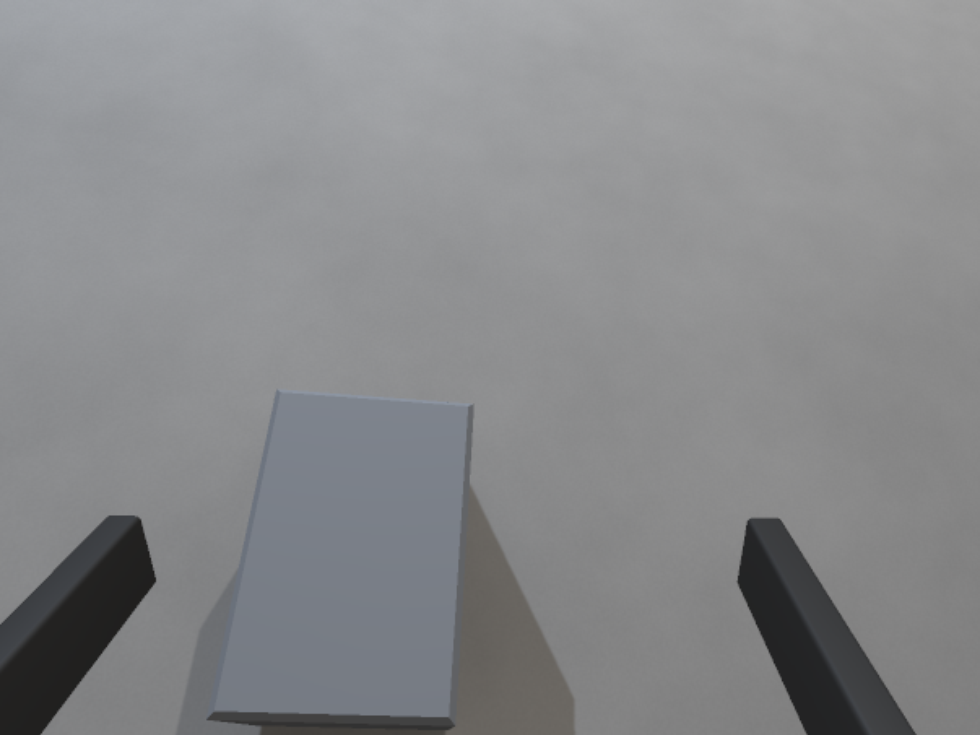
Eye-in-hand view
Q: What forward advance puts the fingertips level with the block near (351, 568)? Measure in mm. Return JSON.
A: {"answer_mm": 16}
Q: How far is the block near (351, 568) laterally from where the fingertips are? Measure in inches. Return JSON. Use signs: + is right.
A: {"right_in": -0.8}
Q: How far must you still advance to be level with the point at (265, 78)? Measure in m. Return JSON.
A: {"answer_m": 0.178}
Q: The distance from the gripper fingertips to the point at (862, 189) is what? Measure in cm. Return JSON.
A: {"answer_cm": 22.8}
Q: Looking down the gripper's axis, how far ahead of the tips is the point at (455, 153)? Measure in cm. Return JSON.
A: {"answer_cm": 16.2}
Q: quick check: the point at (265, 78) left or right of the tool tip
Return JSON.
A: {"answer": "left"}
